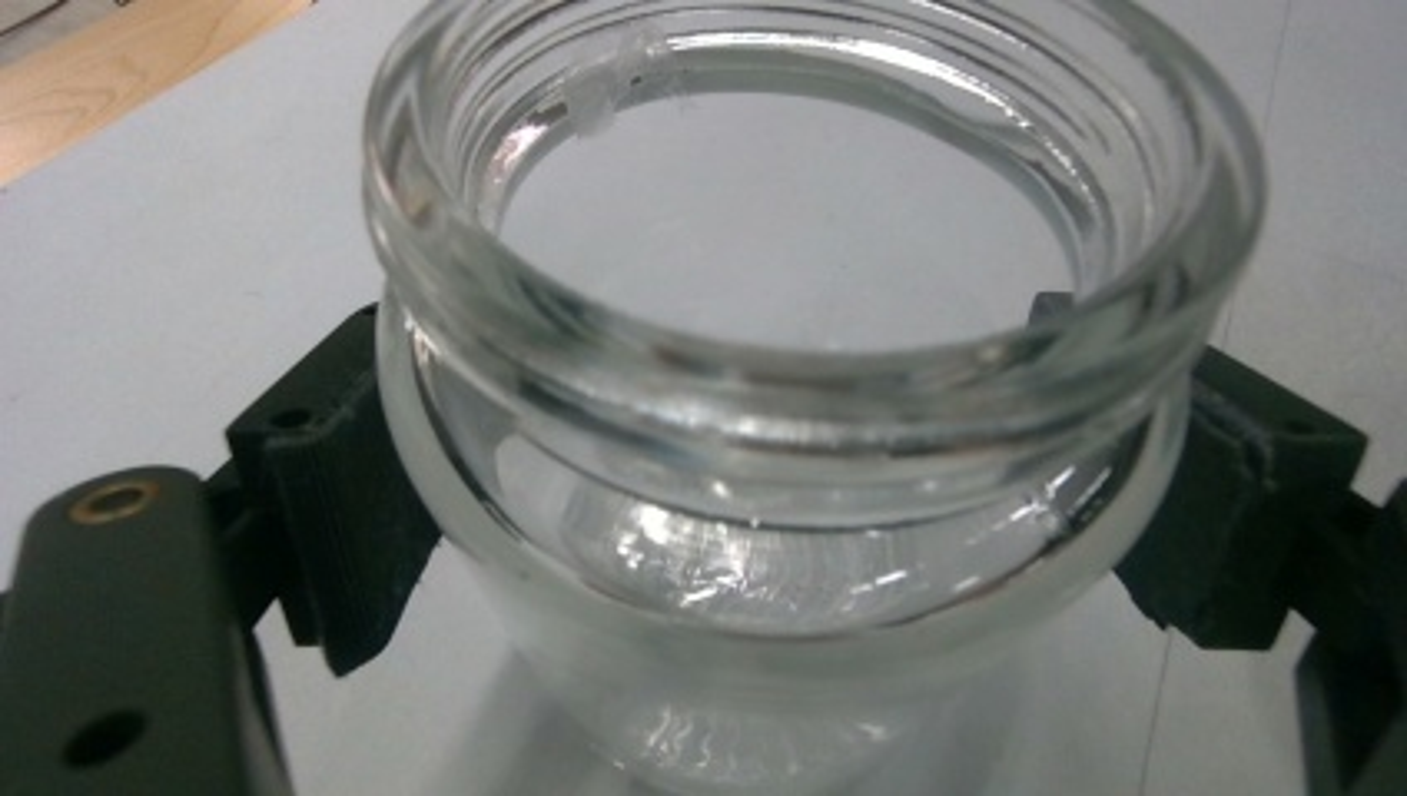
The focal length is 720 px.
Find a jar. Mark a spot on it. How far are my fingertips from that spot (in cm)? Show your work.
Where the fingertips would meet: at (735, 367), depth ≈ 10.8 cm
Jar: at (731, 293), depth ≈ 18.0 cm
Forward = object depth - fingertip depth = 18.0 - 10.8 = 7.2 cm
Right of the fingertips ≈ 0.2 cm
Down from the fingertips ≈ -2.2 cm
Total distance = √(forward² + right² + down²) = √(7.2² + 0.2² + (-2.2)²) = 7.5 cm
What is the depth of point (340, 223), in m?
0.192
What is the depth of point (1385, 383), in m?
0.163
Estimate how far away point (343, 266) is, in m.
0.183
